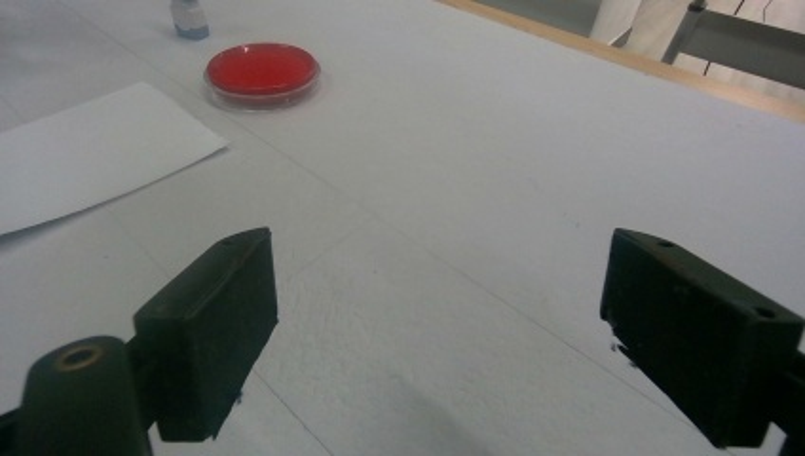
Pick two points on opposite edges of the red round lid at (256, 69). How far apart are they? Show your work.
Physical size ≈ 7.5 cm
Endpoints: (207, 69), (318, 69)
Apparent size = 318 - 207 = 111 px
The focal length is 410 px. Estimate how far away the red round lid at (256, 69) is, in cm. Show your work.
Depth = focal length * physical size / apparent size = 410 * 7.5 / 111 = 27.7 cm
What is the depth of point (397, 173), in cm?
23.9
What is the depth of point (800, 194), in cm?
25.1
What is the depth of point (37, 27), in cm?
34.5
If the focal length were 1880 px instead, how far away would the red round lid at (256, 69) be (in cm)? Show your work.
Depth = focal length * physical size / apparent size = 1880 * 7.5 / 111 = 127.0 cm
